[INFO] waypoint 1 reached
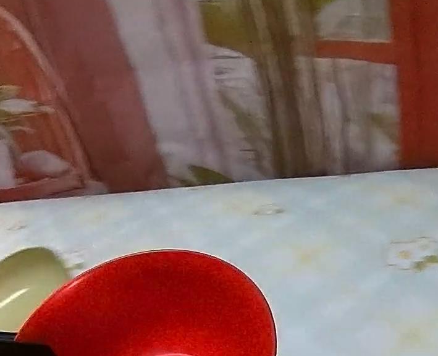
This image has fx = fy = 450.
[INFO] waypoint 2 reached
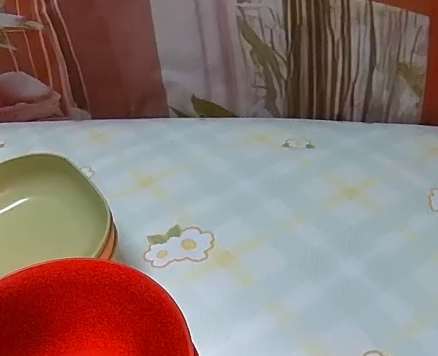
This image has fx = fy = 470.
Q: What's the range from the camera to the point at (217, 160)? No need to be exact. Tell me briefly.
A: 0.39 m from the camera.
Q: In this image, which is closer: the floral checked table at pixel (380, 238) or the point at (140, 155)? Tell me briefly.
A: Should be the floral checked table at pixel (380, 238).
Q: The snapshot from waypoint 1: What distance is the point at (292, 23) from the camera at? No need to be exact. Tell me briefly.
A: That's 0.43 m.
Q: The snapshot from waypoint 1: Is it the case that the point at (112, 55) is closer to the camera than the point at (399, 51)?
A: No
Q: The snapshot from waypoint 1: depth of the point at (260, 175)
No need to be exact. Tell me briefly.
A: 0.55 m from the camera.
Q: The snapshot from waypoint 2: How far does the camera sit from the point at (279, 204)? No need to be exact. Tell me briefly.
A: That's 0.34 m.
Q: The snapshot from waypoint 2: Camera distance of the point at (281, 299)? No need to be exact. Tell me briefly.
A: Maybe 0.27 m.
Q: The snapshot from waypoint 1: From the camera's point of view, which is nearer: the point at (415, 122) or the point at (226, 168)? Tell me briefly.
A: Pretty sure it's the point at (415, 122).
